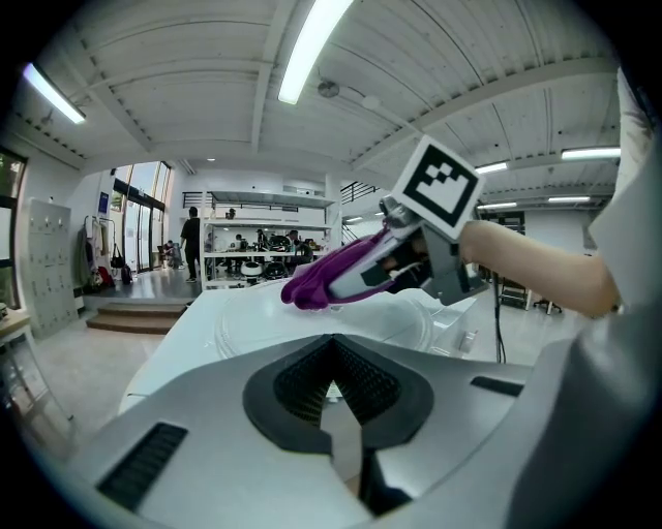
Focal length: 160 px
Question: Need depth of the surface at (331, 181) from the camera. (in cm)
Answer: Roughly 288.8 cm

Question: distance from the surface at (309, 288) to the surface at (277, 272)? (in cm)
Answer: Roughly 205.7 cm

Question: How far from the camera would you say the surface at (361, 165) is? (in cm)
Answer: Roughly 273.3 cm

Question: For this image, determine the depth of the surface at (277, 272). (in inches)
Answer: Roughly 83.1 in

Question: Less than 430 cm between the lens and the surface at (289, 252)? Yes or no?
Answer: Yes

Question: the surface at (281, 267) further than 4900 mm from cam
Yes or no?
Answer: No

